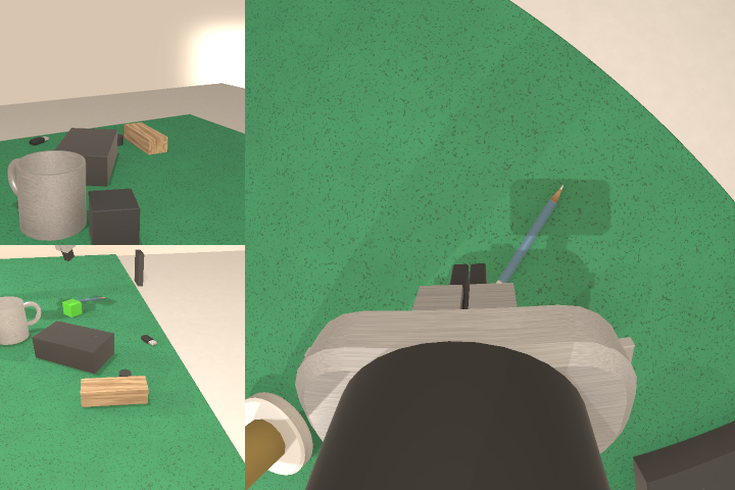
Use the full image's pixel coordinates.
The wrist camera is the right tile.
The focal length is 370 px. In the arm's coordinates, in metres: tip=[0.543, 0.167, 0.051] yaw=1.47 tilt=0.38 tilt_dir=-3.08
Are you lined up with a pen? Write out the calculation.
Pen: at (530, 238)
Where the gripper would land: (487, 268)
Error right in the picture ≈ 0.035 m
Error up in the picture ≈ 0.023 m
Picture right, in the arm's axes = (cos(yaw), sin(yaw)) = (cos(1.47), sin(1.47)) = (0.101, 0.995)
Picture up, in the arm's axes = (-sin(yaw), cos(yaw)) = (-0.995, 0.101)
Move = error right * picture right + error up * picture up = 0.035 * (0.101, 0.995) + 0.023 * (-0.995, 0.101) = (-0.019, 0.037) m
Goal = tip + move = (0.543, 0.167) + (-0.019, 0.037) = (0.524, 0.204) m
Length of the move = sqrt((-0.019)^2 + 0.037^2) = 0.042 m
Lined up (within 0.02 m)? 0.042 >= 0.02, so no
